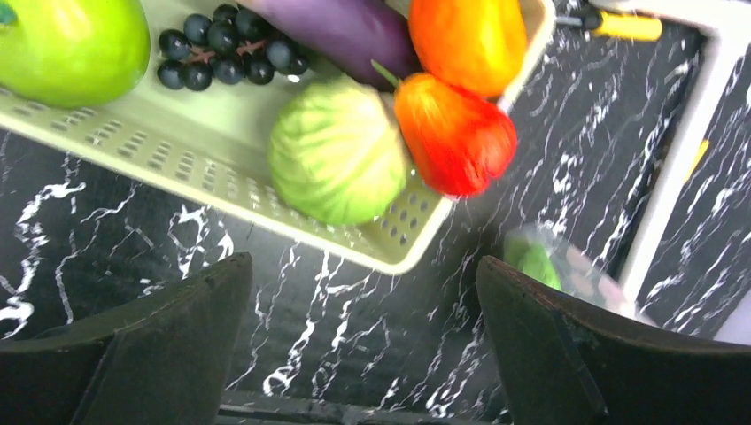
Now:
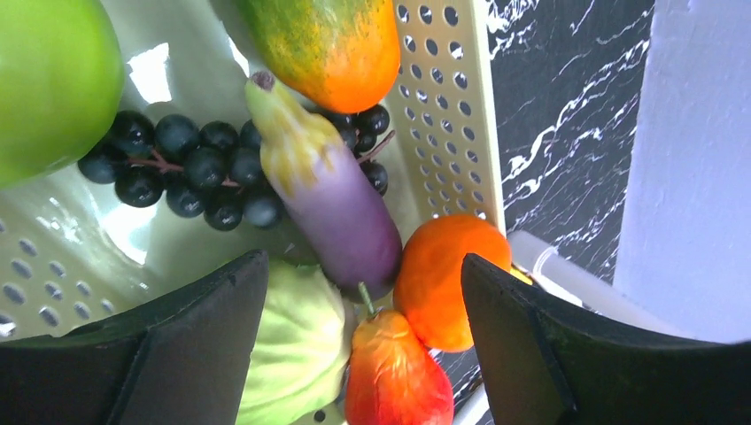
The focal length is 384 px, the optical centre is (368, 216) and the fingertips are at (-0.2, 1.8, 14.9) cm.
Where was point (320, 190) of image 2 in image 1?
out of view
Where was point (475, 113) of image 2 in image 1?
out of view
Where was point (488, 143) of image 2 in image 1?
out of view
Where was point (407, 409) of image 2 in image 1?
[452, 136]
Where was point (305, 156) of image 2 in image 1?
out of view
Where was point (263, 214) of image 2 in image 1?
[281, 54]
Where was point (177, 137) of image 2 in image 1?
[196, 29]
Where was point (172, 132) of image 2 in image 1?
[191, 26]
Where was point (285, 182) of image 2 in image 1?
[266, 5]
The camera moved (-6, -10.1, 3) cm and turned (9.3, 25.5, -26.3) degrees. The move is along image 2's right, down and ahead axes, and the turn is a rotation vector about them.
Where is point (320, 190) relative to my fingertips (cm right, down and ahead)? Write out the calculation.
Same point in image 1: out of view, so can't triangulate
Depth by eye ≈ 15.7 cm
Right of the camera = (x − centre x) × depth ÷ focal length = (320 − 368) × 15.7 ÷ 384 = -2.0 cm
Down from the camera = (y − centre y) × depth ÷ focal length = (190 − 216) × 15.7 ÷ 384 = -1.1 cm
Offset = (right, down, depth) − fingertips = (-2.0, -1.1, 15.7) − (-0.2, 1.8, 14.9) = (-1.8, -2.9, 0.8) cm
Would the fingertips close on that exact spot? no
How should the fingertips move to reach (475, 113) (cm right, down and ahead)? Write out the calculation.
Same point in image 1: out of view, so can't triangulate
Depth by eye ≈ 18.2 cm
Right of the camera = (x − centre x) × depth ÷ focal length = (475 − 368) × 18.2 ÷ 384 = 5.1 cm
Down from the camera = (y − centre y) × depth ÷ focal length = (113 − 216) × 18.2 ÷ 384 = -4.9 cm
Offset = (right, down, depth) − fingertips = (5.1, -4.9, 18.2) − (-0.2, 1.8, 14.9) = (5.3, -6.7, 3.3) cm
Would the fingertips close on that exact spot? no
